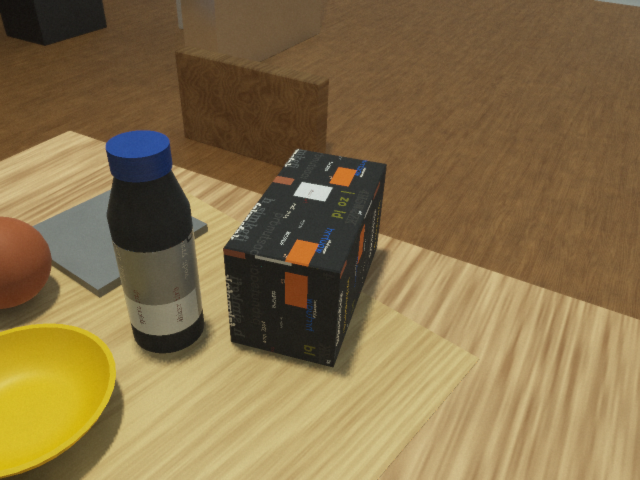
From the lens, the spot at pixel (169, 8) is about 3.35 m away.
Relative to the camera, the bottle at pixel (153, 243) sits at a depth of 0.28 m.
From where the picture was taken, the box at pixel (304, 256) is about 0.29 m away.
